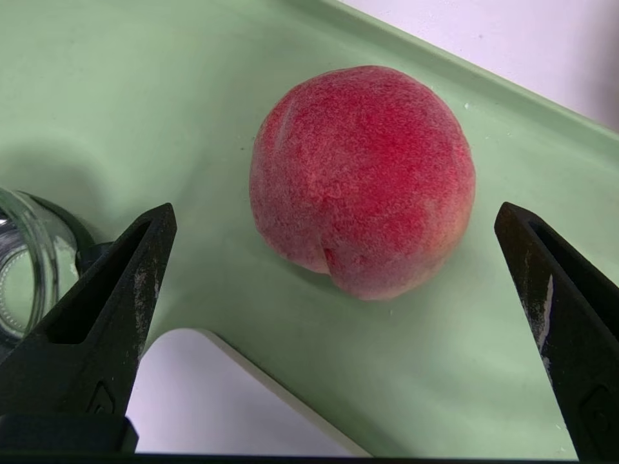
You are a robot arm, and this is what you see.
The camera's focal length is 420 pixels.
Which way across the photo must the green tray seen at (92, 102) be dragged so that it reaches the pink-red peach? Choose right or left.
A: right
B: left
=> A
Is the pink-red peach narrow enough to fit in the gripper, which opens to 13 cm?
A: Yes
B: No
=> A
In camera depth, does carrying the pink-red peach to the green tray seen at (92, 102) take it farther from the lens or closer to the lens?
A: farther
B: closer
=> A
The green tray seen at (92, 102) stays where it is. Does the pink-red peach need to move up or down in the image to get there?
A: down
B: up
=> B
